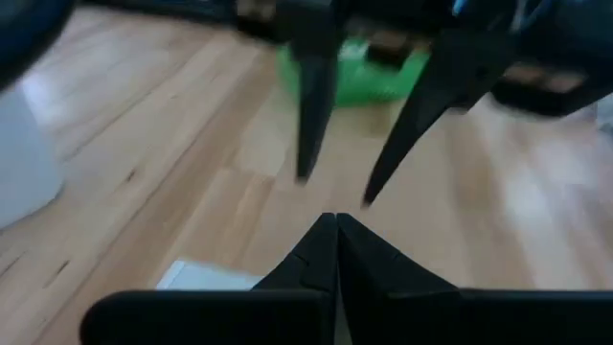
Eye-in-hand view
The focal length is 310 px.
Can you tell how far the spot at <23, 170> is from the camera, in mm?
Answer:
Maybe 181mm.
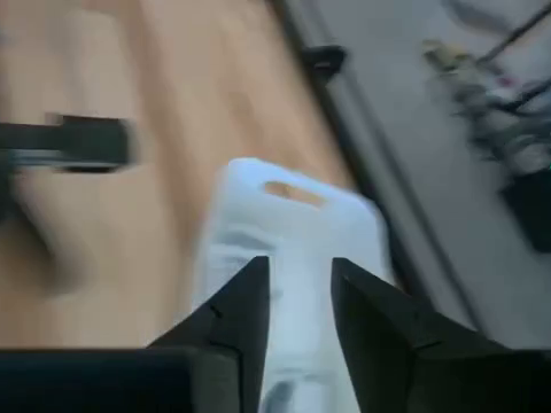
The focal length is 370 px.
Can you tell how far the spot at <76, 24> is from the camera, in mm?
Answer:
Maybe 341mm.
